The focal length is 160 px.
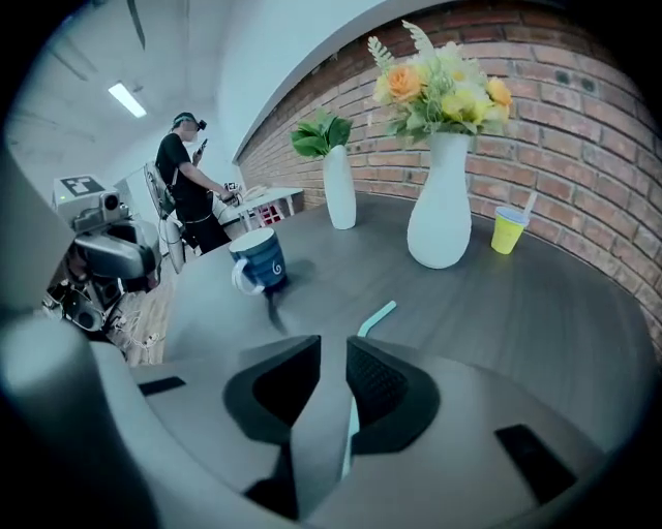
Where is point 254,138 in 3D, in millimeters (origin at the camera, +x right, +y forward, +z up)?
(-942, 1522, 1507)

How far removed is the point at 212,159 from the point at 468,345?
176.10 inches

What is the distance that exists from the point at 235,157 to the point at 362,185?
3.166 metres

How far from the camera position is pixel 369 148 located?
0.574m

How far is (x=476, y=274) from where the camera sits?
0.692ft

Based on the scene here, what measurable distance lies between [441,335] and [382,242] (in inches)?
8.92

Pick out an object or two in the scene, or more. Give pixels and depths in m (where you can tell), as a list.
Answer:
- person (188,184)
- straw (377,317): 0.189 m
- small yellow cup (508,229)

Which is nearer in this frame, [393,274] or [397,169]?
[393,274]

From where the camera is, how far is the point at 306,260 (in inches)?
12.79

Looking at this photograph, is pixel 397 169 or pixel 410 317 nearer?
pixel 410 317

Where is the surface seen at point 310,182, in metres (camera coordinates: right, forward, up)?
(-0.150, 1.061, 0.573)

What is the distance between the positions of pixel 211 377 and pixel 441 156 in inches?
16.48

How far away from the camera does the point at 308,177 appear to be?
1.046 meters

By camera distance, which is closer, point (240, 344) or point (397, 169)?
point (240, 344)

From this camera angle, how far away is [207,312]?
24.0 centimetres

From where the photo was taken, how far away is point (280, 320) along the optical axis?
21.3 cm

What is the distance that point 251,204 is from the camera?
3.614ft

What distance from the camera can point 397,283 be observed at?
0.233 m
